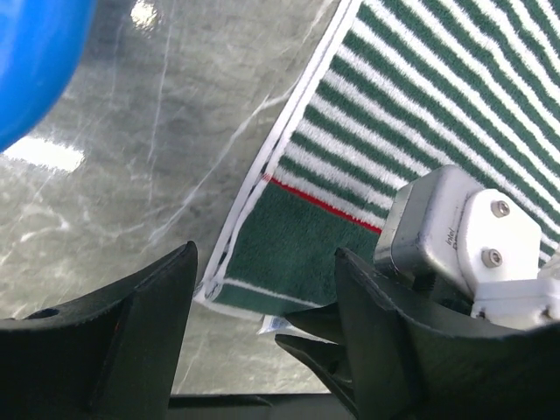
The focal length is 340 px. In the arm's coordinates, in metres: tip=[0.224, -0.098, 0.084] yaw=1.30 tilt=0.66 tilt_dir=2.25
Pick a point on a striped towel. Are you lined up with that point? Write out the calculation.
Striped towel: pixel (415, 87)
Spot straight below the gripper: (220, 201)
Error right in the picture ≈ 0.138 m
Error up in the picture ≈ 0.068 m
Picture right, in the arm's axes = (cos(yaw), sin(yaw)) = (cos(1.30), sin(1.30)) = (0.267, 0.964)
Picture up, in the arm's axes = (-sin(yaw), cos(yaw)) = (-0.964, 0.267)
Move = error right * picture right + error up * picture up = 0.138 * (0.267, 0.964) + 0.068 * (-0.964, 0.267) = (-0.029, 0.151) m
Goal = tip + move = (0.224, -0.098) + (-0.029, 0.151) = (0.195, 0.053) m
Length of the move = sqrt((-0.029)^2 + 0.151^2) = 0.154 m
Lined up (within 0.02 m)? 0.154 >= 0.02, so no
